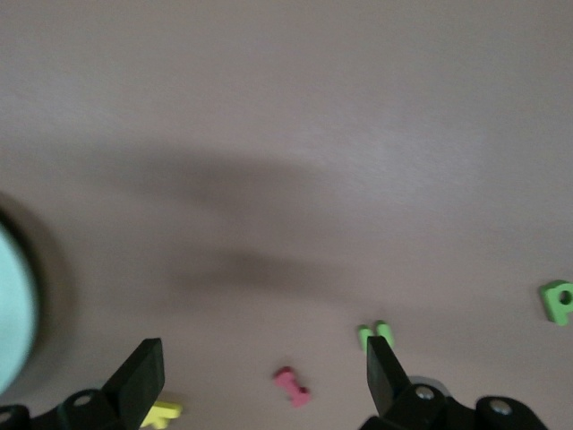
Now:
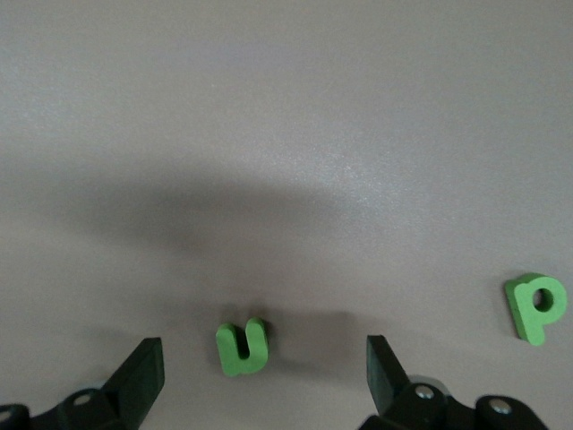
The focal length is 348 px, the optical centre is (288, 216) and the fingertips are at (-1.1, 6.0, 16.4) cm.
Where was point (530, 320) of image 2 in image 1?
[557, 310]
